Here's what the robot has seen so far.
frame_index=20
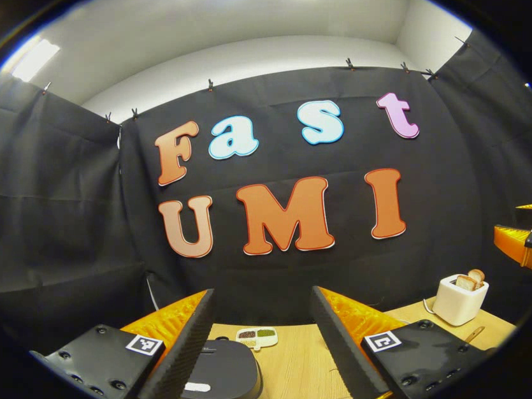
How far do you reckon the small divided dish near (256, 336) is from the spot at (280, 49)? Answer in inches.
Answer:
66.5 inches
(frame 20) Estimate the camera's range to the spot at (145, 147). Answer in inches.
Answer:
39.5 inches
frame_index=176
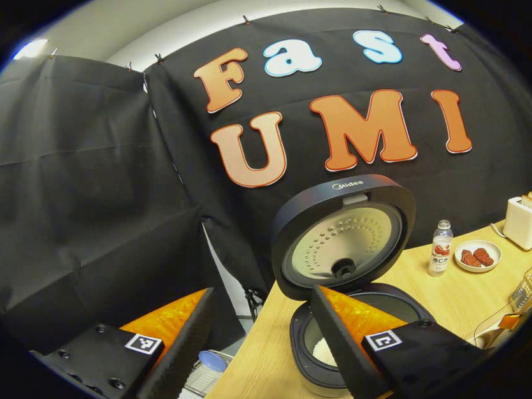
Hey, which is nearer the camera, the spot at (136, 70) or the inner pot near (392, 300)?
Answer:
the inner pot near (392, 300)
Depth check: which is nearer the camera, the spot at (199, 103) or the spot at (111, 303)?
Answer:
the spot at (111, 303)
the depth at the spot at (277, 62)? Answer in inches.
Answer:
25.7 inches
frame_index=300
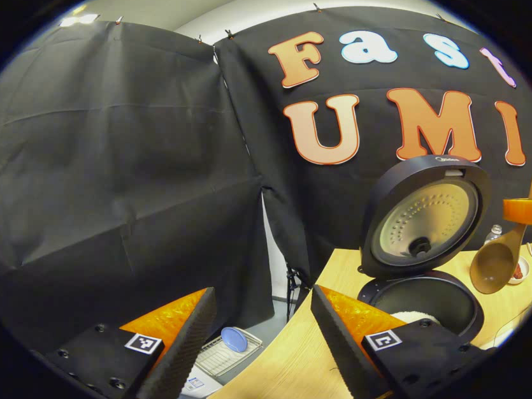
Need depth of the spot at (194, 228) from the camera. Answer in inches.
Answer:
26.3 inches
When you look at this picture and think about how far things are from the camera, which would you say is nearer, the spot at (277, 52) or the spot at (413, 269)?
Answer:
the spot at (413, 269)
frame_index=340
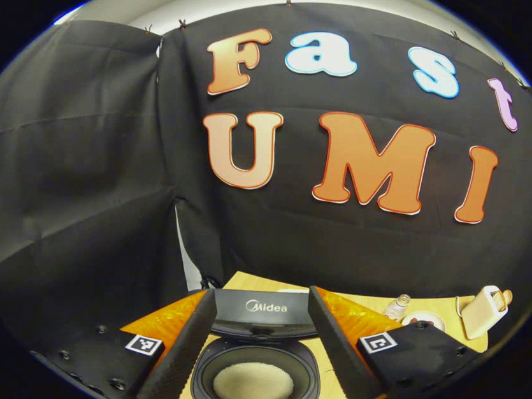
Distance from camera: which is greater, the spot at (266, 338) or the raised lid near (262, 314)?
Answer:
the spot at (266, 338)
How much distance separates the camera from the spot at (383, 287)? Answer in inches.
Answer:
24.3 inches
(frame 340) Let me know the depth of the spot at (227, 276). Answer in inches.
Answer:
44.8 inches
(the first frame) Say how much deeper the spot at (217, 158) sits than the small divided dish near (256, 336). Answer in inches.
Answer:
10.3 inches
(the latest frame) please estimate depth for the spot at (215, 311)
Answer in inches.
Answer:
5.3 inches
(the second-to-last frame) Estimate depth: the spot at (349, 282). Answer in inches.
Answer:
22.3 inches
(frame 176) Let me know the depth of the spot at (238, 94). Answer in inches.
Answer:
29.3 inches
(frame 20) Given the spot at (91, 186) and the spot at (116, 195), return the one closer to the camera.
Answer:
the spot at (91, 186)
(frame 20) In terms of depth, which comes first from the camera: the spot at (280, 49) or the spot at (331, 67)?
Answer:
the spot at (331, 67)
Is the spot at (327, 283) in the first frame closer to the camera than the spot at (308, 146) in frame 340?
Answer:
no
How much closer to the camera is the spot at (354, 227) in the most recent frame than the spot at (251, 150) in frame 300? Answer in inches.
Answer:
15.0 inches
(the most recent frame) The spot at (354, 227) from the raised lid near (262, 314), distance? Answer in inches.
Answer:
21.5 inches
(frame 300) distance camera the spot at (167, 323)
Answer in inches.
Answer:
3.3 inches
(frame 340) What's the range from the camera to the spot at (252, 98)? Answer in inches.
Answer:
24.5 inches
